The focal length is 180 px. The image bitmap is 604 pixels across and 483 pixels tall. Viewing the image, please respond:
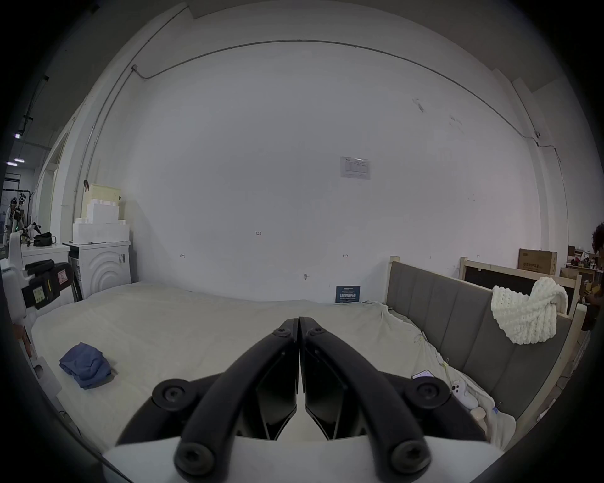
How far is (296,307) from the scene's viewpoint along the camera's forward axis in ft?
3.550

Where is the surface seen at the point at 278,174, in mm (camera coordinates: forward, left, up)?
(1201, 166, 482)

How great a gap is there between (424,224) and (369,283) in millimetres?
661

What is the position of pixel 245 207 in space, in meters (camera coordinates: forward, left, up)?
(1.210, 0.400, 0.243)

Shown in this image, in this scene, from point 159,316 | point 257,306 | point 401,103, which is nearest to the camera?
point 159,316

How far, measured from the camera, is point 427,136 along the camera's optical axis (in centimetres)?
117.9

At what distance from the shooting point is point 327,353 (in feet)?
0.218

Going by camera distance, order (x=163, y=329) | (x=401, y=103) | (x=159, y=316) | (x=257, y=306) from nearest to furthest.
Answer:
(x=163, y=329) → (x=159, y=316) → (x=257, y=306) → (x=401, y=103)

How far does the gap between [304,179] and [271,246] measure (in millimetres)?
522

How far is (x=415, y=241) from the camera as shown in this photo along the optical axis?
1.218 metres

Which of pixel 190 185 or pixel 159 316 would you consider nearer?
pixel 159 316

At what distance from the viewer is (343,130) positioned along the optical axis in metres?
1.185

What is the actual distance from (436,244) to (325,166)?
1.106m

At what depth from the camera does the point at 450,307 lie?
19.80 inches

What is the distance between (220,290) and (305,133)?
134.7cm

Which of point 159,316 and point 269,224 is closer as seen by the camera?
point 159,316

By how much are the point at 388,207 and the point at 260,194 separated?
3.077 ft

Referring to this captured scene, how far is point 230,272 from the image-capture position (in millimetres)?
1223

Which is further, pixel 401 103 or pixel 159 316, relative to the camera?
pixel 401 103

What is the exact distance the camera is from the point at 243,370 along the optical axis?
0.179 feet

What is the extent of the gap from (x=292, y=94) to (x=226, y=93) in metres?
0.616

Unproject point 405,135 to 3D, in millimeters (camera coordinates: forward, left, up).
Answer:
(1182, -877, 906)

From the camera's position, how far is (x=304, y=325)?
0.305 ft
